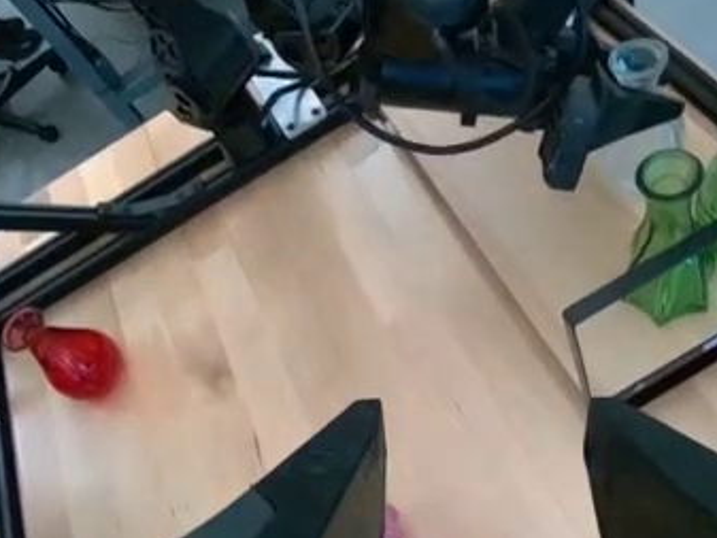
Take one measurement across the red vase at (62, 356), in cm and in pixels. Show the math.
True size ≈ 10.4 cm
Endpoints: (3, 335), (117, 376)
Size in pixels = sqrt((117 - 3)^2 + (376 - 335)^2) = 121 px
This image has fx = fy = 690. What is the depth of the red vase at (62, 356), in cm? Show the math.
Depth = focal length * true size / size in pixels = 690 * 10.4 / 121 = 59.3 cm
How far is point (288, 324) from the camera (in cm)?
63.8
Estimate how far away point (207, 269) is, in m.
0.704
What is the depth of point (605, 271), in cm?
51.7
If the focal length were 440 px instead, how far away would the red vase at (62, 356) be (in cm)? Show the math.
Depth = focal length * true size / size in pixels = 440 * 10.4 / 121 = 37.8 cm
